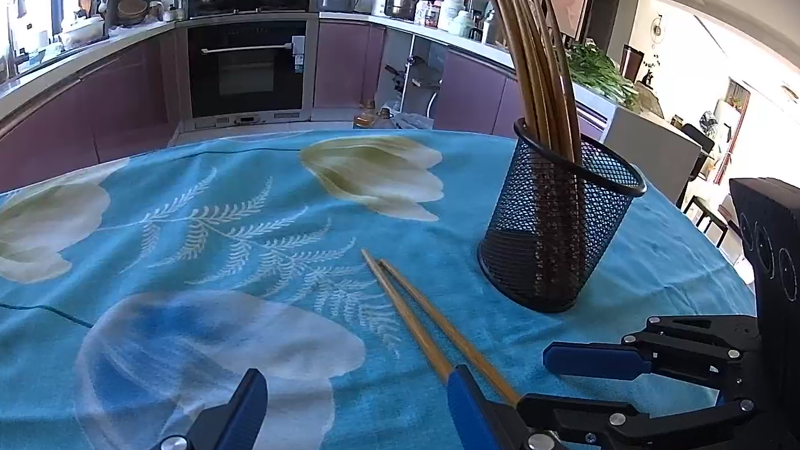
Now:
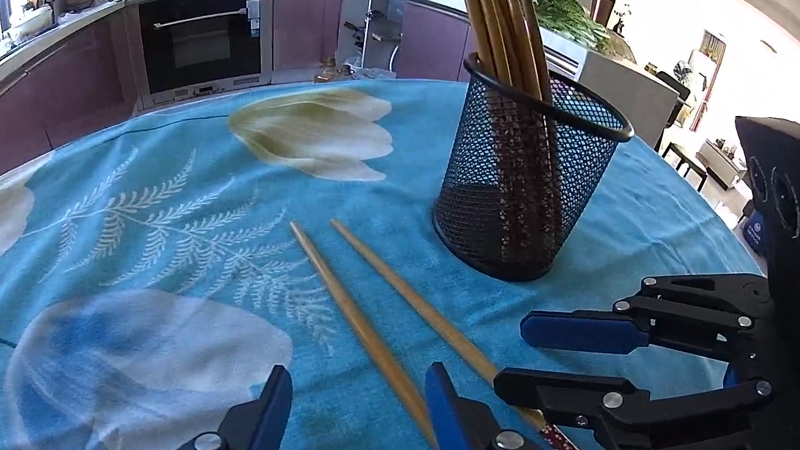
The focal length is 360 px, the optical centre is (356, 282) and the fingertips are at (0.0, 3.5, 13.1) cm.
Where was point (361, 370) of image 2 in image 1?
[422, 371]
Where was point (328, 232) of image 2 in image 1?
[392, 260]
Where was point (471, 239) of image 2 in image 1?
[510, 275]
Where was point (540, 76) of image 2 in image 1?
[573, 139]
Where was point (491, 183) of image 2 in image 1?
[529, 229]
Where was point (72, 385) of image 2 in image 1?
[156, 365]
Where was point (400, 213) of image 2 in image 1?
[451, 249]
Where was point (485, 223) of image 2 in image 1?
[523, 262]
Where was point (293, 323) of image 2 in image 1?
[365, 330]
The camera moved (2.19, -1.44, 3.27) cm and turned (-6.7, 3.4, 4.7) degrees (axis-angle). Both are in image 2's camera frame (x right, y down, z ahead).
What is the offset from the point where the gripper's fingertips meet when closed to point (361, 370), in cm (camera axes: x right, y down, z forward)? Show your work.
Same point in image 1: (422, 371)
Lens distortion: small
Without the rotation = (422, 371) rotated by (6.7, -3.4, -4.7) degrees = (404, 322)
Parallax in y = 322 − 370 = -48 px
Pixels from centre = 322 − 282 = 40 px
Depth = (focal length × move down − pixels from centre × move ahead) / parallax = (360 × (-1.44) − 40 × 3.27) / (-48) = (-518.4 − 130.8) / (-48) = -649.2 / (-48) = 13.5 cm
Right of the camera = (x − centre x) × depth / focal length = (361 − 356) × 13.5 / 360 = 0.2 cm
Down from the camera = (y − centre y) × depth / focal length = (370 − 282) × 13.5 / 360 = 3.3 cm
From the fingertips = (right, down, depth) − fingertips = (0.2, 3.3, 13.5) − (0.0, 3.5, 13.1) = (0.2, -0.2, 0.4) cm
Is that point where the fingertips would close? yes
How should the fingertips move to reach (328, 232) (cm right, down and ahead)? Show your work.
Same point in image 1: (392, 260)
Lens distortion: small
Without the rotation = (392, 260) rotated by (6.7, -3.4, -4.7) degrees = (367, 215)
Parallax in x = 367 − 328 = 39 px
Pixels from centre = 367 − 356 = 11 px
Depth = (focal length × move right − pixels from centre × move ahead) / parallax = (360 × 2.19 − 11 × 3.27) / 39 = (788.4 − 35.97) / 39 = 752.43 / 39 = 19.3 cm
Right of the camera = (x − centre x) × depth / focal length = (328 − 356) × 19.3 / 360 = -1.5 cm
Down from the camera = (y − centre y) × depth / focal length = (232 − 282) × 19.3 / 360 = -2.7 cm
From the fingertips = (right, down, depth) − fingertips = (-1.5, -2.7, 19.3) − (0.0, 3.5, 13.1) = (-1.5, -6.2, 6.2) cm
Is that point where the fingertips would close? no
